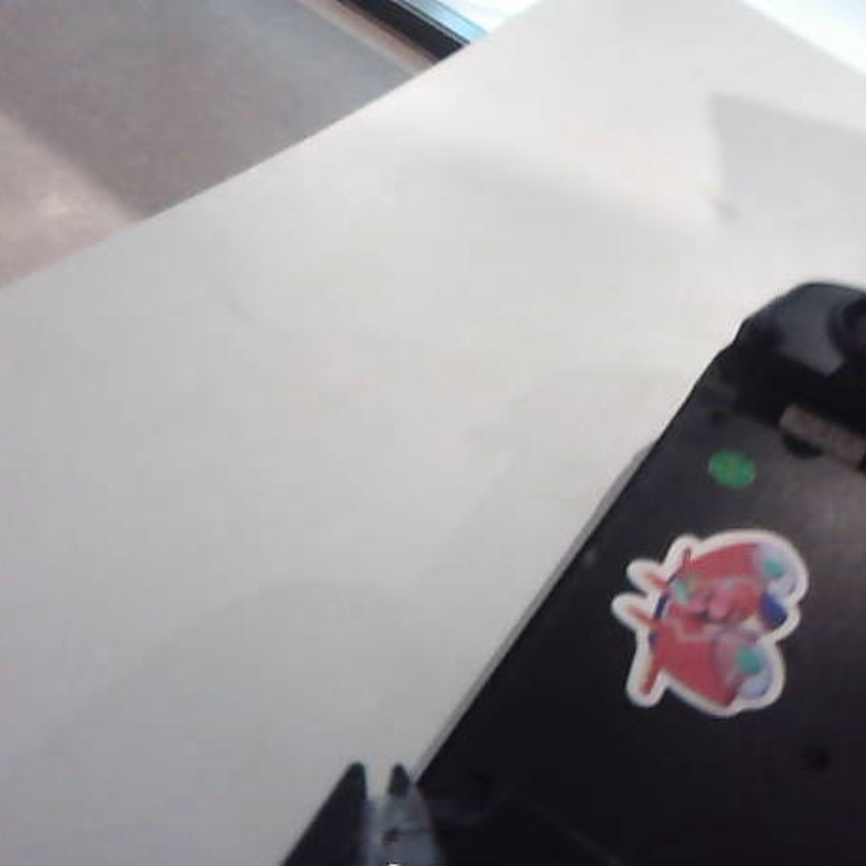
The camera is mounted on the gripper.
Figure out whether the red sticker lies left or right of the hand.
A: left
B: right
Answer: B
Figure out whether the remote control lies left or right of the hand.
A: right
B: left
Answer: A
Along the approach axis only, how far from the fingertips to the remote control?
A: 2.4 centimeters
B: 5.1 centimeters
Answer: B
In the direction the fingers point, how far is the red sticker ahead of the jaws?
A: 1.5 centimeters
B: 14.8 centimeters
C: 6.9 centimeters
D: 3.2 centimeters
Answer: C
